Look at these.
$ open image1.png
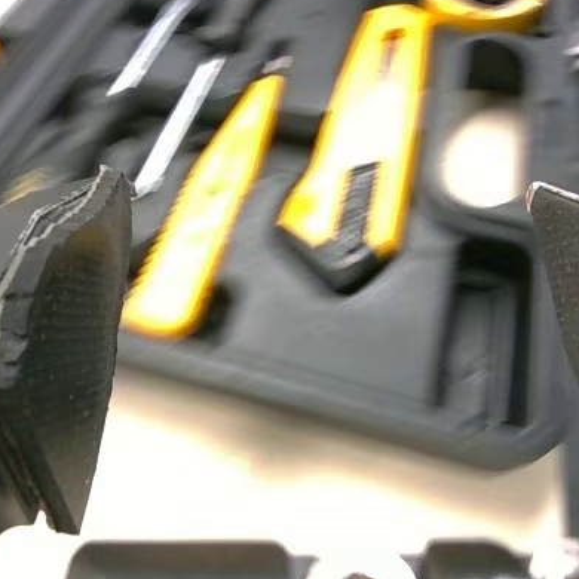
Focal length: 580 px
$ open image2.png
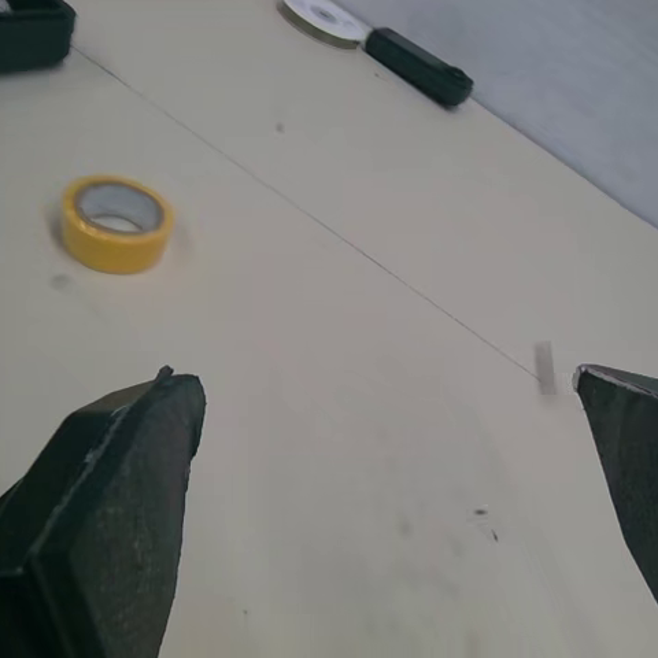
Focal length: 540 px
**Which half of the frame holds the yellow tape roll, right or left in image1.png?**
right

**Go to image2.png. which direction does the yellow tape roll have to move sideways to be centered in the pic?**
right

